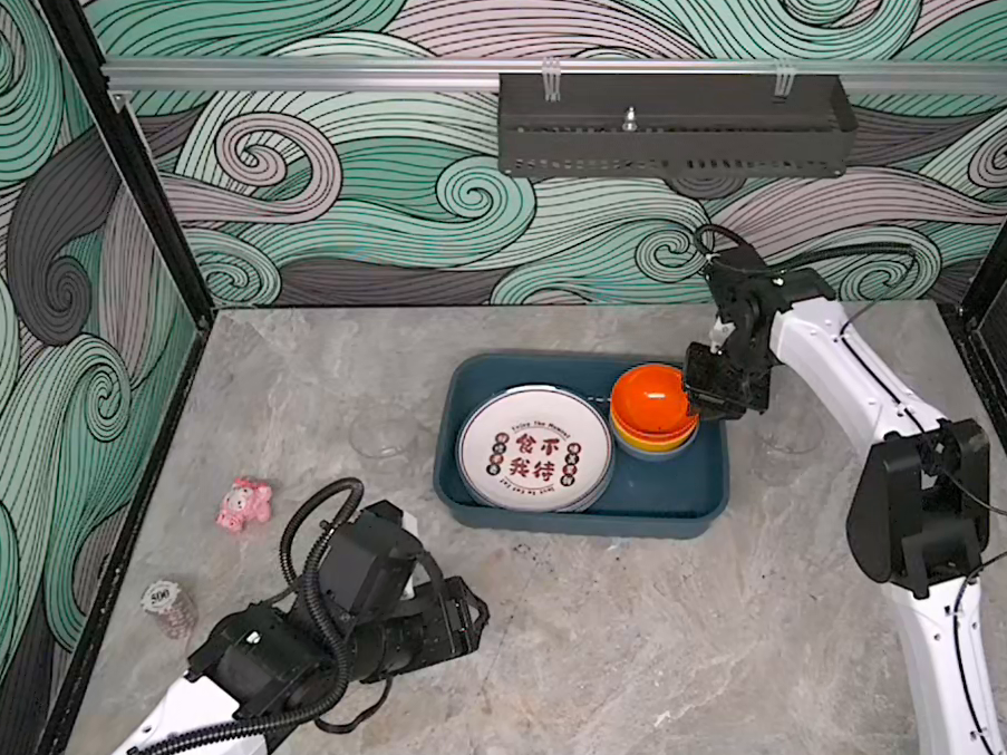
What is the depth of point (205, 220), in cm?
117.3
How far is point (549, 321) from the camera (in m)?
1.244
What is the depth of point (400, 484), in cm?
104.1
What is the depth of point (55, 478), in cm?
92.3
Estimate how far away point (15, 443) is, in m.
0.858
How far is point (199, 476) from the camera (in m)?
1.051
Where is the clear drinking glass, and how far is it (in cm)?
(385, 444), 104.6 cm
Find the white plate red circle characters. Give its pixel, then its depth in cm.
(539, 448), 104.4 cm
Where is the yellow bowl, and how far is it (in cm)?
(642, 448), 102.4 cm
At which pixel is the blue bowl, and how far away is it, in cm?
(631, 451), 102.7 cm
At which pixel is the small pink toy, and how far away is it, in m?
(248, 500), 0.985 m
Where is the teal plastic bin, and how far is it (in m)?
(525, 439), 1.055 m
